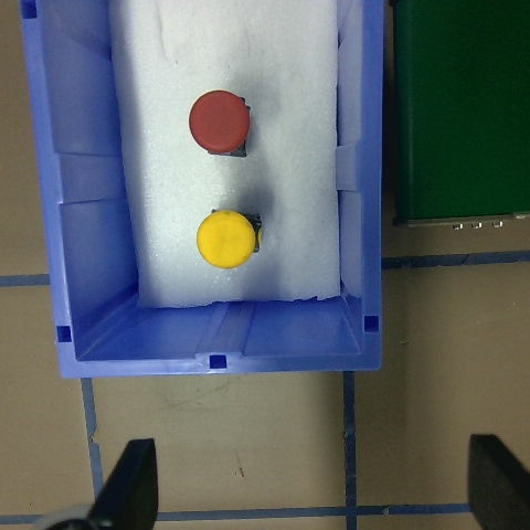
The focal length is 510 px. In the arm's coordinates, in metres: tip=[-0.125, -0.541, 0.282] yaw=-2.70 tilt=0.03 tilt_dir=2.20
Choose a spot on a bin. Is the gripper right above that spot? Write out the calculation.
Bin: at (80, 222)
Where the gripper would land: (285, 293)
Error right in the image ~ -0.137 m
Error up in the image ~ 0.065 m
Image right, in the arm's axes = (cos(yaw), sin(yaw)) = (cos(-2.70), sin(-2.70)) = (-0.904, -0.427)
Image up, in the arm's axes = (-sin(yaw), cos(yaw)) = (0.427, -0.904)
Move = error right * image right + error up * image up = -0.137 * (-0.904, -0.427) + 0.065 * (0.427, -0.904) = (0.152, 0.000) m
Target = tip + move = (-0.125, -0.541) + (0.152, 0.000) = (0.027, -0.541) m
Distance to move = sqrt(0.152**2 + 0.000**2) = 0.152 m
Lined up (within 0.02 m)? 0.152 >= 0.02, so no
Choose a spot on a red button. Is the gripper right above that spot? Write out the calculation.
Red button: at (219, 122)
Where the gripper would land: (285, 293)
Error right in the image ~ -0.041 m
Error up in the image ~ 0.124 m
Image right, in the arm's axes = (cos(yaw), sin(yaw)) = (cos(-2.70), sin(-2.70)) = (-0.904, -0.427)
Image up, in the arm's axes = (-sin(yaw), cos(yaw)) = (0.427, -0.904)
Move = error right * image right + error up * image up = -0.041 * (-0.904, -0.427) + 0.124 * (0.427, -0.904) = (0.090, -0.095) m
Target = tip + move = (-0.125, -0.541) + (0.090, -0.095) = (-0.035, -0.636) m
Distance to move = sqrt(0.090**2 + (-0.095)**2) = 0.131 m
Lined up (within 0.02 m)? 0.131 >= 0.02, so no
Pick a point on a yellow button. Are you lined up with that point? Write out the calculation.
Yellow button: at (226, 240)
Where the gripper would land: (285, 293)
Error right in the image ~ -0.040 m
Error up in the image ~ 0.050 m
Image right, in the arm's axes = (cos(yaw), sin(yaw)) = (cos(-2.70), sin(-2.70)) = (-0.904, -0.427)
Image up, in the arm's axes = (-sin(yaw), cos(yaw)) = (0.427, -0.904)
Move = error right * image right + error up * image up = -0.040 * (-0.904, -0.427) + 0.050 * (0.427, -0.904) = (0.058, -0.028) m
Target = tip + move = (-0.125, -0.541) + (0.058, -0.028) = (-0.067, -0.569) m
Distance to move = sqrt(0.058**2 + (-0.028)**2) = 0.064 m
Lined up (within 0.02 m)? 0.064 >= 0.02, so no
